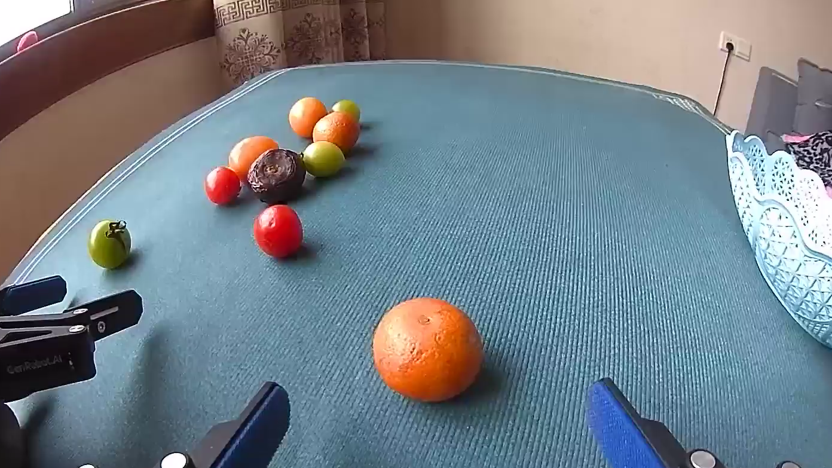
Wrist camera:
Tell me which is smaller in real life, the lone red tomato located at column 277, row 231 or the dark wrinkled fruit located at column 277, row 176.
the lone red tomato

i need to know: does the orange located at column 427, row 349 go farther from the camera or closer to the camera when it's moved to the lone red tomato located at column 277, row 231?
farther

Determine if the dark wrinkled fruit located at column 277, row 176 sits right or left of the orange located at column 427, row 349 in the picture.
left

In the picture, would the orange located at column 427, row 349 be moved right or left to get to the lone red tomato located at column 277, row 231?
left

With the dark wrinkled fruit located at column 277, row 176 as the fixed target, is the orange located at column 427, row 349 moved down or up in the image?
up

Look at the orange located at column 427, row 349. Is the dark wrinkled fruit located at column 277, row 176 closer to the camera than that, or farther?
farther

